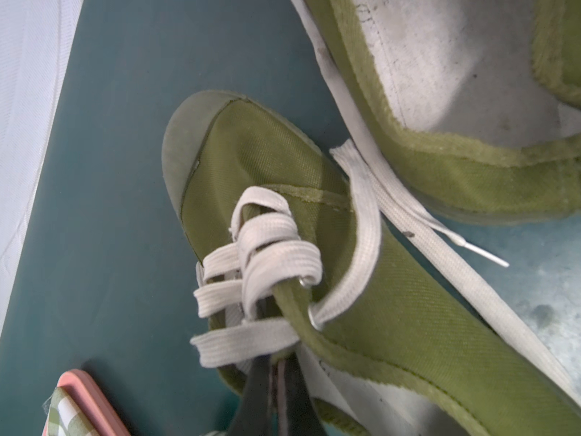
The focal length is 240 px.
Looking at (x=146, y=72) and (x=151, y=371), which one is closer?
(x=146, y=72)

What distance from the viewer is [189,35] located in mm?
176

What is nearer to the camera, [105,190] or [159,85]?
[159,85]

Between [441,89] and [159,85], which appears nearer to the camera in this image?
[441,89]

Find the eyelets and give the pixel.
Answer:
(313, 321)

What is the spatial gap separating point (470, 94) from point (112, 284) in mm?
303

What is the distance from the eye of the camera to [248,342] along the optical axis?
81 millimetres

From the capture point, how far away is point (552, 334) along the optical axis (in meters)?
0.122

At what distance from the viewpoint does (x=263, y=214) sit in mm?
99

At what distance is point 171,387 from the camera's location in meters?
0.215

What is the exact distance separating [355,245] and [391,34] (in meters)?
0.086

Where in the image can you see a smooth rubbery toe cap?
(181, 151)

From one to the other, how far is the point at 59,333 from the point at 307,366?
353mm

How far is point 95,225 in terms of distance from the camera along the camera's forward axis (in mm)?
236

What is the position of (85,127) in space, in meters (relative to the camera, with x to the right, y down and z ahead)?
(-0.207, -0.086, 0.229)

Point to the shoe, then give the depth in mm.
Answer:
(260, 159), 122 mm

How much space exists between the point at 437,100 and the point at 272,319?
0.106 meters

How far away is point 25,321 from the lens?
31.0cm

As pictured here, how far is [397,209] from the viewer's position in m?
0.131

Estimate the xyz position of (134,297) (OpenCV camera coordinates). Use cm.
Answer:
(-14.9, 7.0, 22.3)
